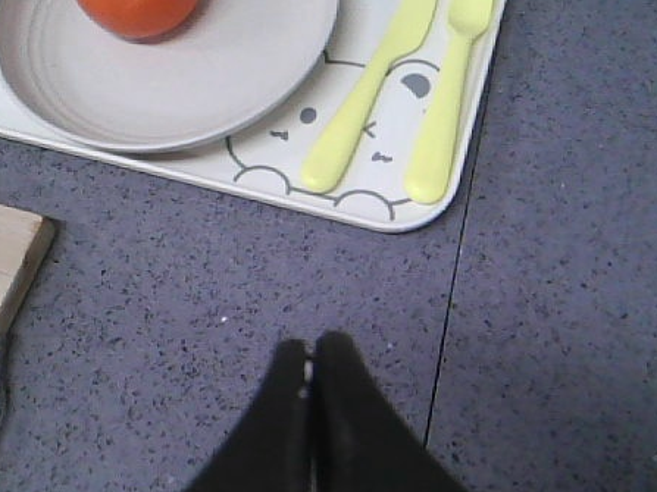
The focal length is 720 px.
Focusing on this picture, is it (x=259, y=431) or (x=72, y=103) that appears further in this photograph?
(x=72, y=103)

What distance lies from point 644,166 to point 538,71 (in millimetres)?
77

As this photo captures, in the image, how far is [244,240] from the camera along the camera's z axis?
372mm

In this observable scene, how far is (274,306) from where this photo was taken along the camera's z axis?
35.7 centimetres

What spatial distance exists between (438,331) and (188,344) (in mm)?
120

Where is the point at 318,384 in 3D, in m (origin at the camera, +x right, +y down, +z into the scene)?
(-0.001, 0.018, 0.097)

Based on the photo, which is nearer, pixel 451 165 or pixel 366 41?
pixel 451 165

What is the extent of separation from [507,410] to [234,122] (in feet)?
0.63

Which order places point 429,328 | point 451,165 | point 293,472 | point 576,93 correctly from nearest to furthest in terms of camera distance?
point 293,472 < point 429,328 < point 451,165 < point 576,93

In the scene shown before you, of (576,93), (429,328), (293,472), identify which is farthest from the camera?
(576,93)

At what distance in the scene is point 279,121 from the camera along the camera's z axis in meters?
0.40

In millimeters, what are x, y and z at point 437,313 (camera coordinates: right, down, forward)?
(52, 32, 351)

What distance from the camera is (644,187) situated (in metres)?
0.37

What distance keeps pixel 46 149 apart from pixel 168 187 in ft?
0.25

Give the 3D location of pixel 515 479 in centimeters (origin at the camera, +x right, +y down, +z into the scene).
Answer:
(7.9, 9.9, 32.1)

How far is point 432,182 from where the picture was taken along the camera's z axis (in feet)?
1.21

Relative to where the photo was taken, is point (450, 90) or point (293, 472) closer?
point (293, 472)

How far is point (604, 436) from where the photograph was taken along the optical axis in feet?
1.07

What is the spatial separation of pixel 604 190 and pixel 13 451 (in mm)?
311

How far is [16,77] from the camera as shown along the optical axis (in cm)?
39.7

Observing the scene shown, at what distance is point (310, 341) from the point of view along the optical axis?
1.145ft

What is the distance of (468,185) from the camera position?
1.239 ft
